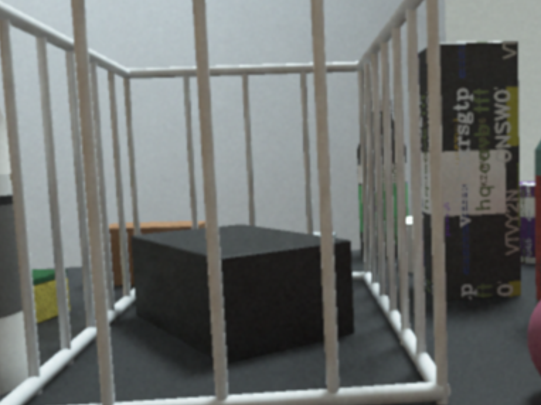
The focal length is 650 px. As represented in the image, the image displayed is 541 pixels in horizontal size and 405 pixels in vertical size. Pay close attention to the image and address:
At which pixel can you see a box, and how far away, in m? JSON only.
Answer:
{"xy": [475, 169], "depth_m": 0.489}

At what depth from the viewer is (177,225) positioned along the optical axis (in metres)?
0.63

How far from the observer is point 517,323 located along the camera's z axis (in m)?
0.42

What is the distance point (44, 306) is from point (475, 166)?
0.35 m

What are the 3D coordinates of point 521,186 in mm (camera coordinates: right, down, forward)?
(254, -17, 634)

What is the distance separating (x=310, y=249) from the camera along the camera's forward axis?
402 millimetres

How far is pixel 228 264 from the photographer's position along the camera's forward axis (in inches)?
14.78

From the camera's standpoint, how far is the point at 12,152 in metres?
0.34

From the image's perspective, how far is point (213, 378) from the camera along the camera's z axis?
13.94 inches

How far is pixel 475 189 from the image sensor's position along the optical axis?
1.609 ft

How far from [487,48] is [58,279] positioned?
0.34 metres

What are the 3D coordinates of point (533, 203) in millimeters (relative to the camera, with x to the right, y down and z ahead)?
(262, 1, 623)

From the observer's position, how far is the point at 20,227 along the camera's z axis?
1.123 feet
